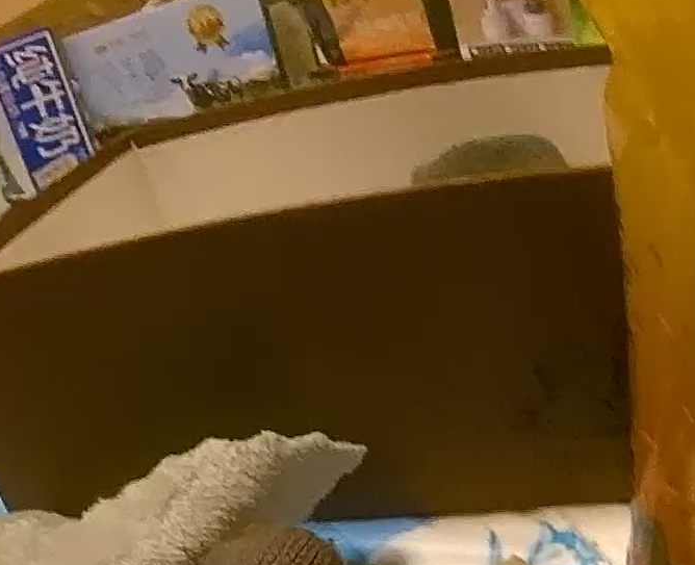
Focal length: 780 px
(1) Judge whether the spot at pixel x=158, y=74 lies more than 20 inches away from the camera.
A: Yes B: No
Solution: A
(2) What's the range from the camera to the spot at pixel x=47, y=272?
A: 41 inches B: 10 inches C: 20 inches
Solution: B
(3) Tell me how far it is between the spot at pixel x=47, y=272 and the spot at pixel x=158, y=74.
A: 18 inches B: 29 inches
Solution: B
